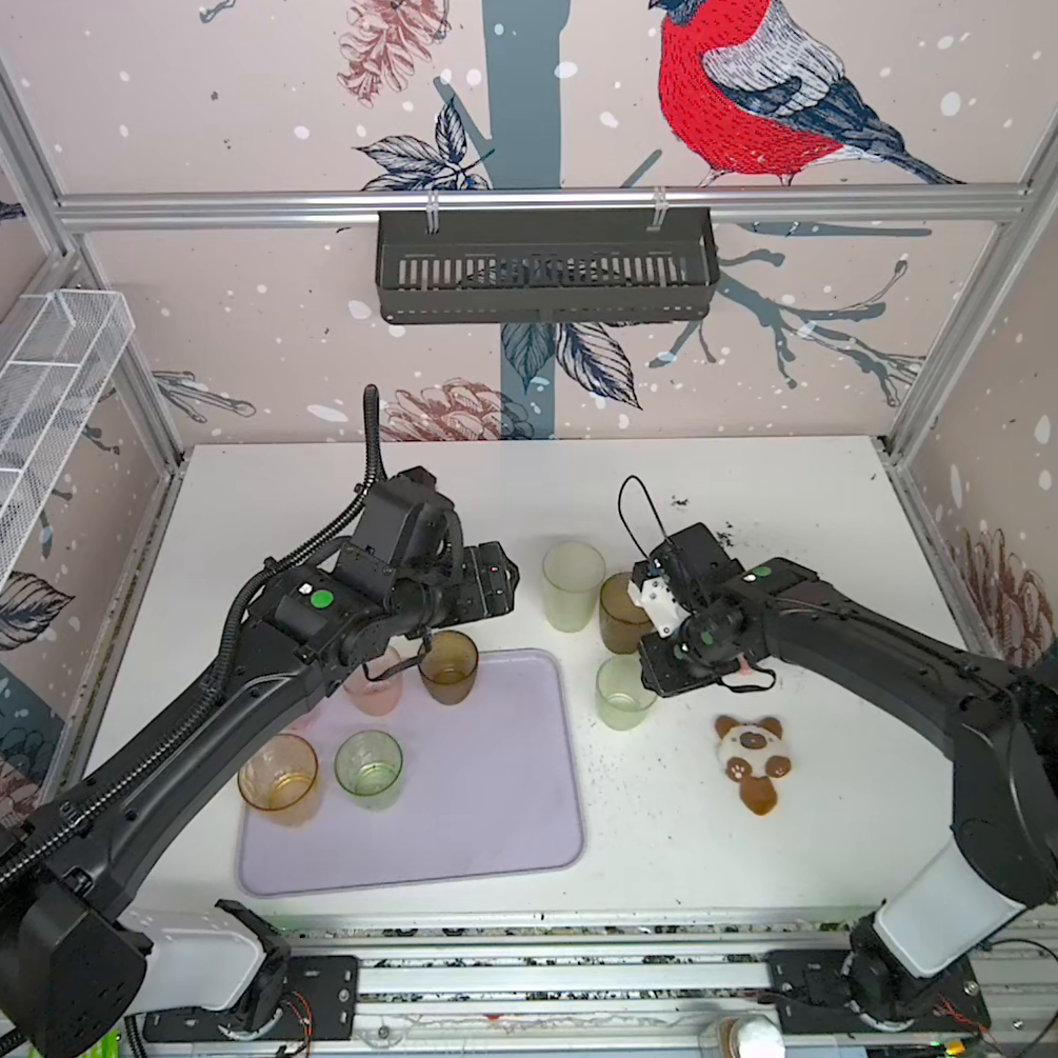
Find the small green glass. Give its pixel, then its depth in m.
(367, 762), 0.885 m
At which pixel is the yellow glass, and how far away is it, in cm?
(278, 776), 87.7 cm
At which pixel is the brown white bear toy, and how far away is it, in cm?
(755, 754), 87.6 cm
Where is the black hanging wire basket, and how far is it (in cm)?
(660, 266), 95.2 cm
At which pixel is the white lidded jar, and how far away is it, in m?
(754, 1049), 0.624 m
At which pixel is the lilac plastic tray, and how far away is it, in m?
(491, 781), 0.886 m
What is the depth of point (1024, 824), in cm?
45.0
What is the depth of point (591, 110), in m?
0.89
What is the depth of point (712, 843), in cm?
85.2
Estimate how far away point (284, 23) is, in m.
0.82
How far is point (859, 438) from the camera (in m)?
1.24
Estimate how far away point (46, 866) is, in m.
0.40
